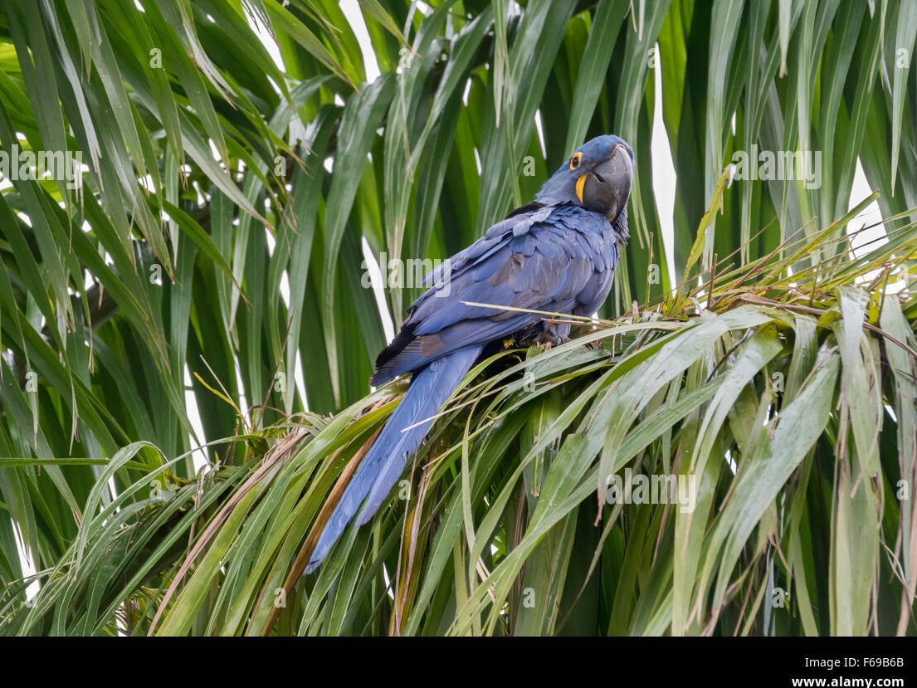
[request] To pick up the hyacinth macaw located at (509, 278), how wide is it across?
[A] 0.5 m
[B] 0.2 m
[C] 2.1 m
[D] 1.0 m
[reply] B
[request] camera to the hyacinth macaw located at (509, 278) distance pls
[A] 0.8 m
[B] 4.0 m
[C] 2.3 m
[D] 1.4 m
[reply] C
